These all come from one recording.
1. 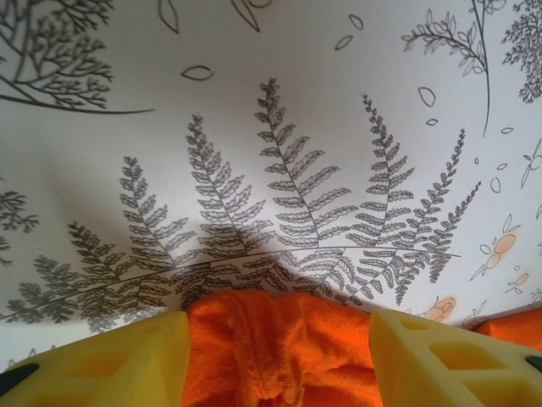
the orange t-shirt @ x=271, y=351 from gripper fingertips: 2 cm.
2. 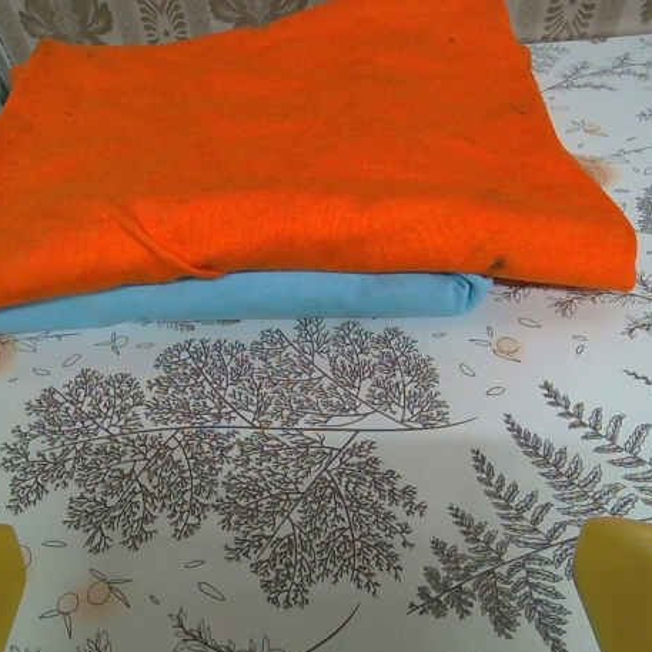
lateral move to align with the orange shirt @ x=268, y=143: Left 1 cm.
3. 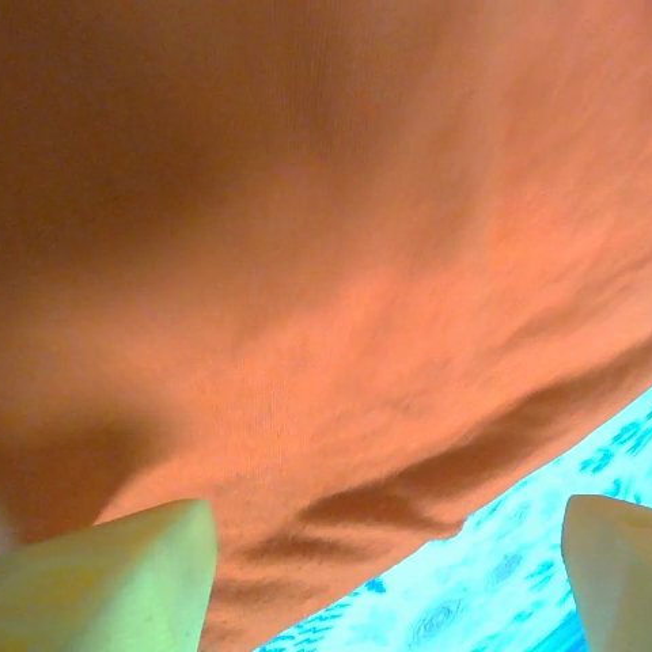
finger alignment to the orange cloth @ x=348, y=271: Left 1 cm / up 4 cm.
